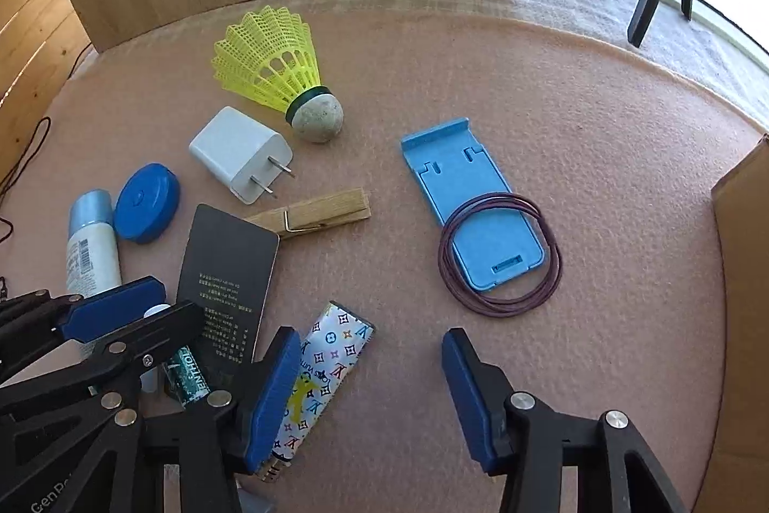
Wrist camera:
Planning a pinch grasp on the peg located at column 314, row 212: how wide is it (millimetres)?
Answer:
Just about 14 mm.
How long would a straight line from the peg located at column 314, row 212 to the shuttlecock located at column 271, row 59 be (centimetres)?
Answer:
Straight line: 8.3 cm.
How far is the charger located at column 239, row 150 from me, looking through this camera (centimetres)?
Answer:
Looks like 14.3 cm.
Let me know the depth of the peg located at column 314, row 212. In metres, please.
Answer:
Estimated at 0.137 m.
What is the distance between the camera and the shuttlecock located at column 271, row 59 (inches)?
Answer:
Somewhere near 5.5 in.
